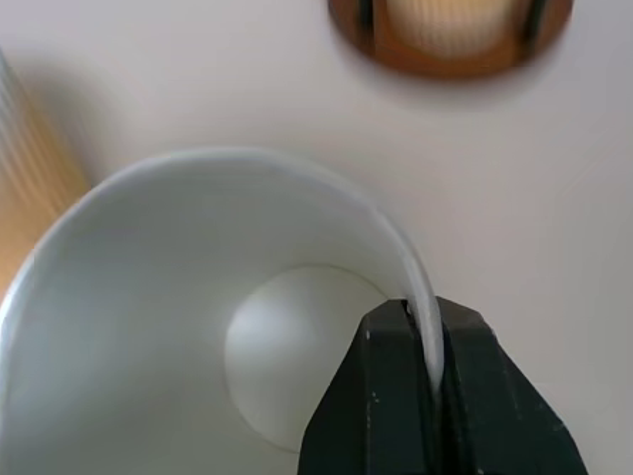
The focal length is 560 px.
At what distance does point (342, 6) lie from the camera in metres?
0.245

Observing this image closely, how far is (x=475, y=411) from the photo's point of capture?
62 millimetres

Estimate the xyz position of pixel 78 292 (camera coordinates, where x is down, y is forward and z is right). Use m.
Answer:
(0.009, 0.097, -0.040)

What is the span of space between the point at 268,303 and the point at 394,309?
67 mm

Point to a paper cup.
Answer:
[169, 401]

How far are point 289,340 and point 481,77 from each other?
0.142m

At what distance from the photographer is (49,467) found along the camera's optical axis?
0.299 ft

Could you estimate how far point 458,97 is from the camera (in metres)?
0.230

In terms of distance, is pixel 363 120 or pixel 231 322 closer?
pixel 231 322

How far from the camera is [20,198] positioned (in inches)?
6.91

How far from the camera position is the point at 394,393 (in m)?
0.064

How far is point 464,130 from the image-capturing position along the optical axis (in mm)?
224

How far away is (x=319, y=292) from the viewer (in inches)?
5.48

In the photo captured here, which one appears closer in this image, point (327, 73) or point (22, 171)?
point (22, 171)

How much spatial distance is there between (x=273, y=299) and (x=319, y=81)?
12.7 cm

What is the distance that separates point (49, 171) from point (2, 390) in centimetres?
11.4

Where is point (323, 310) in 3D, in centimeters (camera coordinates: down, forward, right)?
(1.9, 14.1, 0.2)

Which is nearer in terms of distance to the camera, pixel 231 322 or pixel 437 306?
pixel 437 306
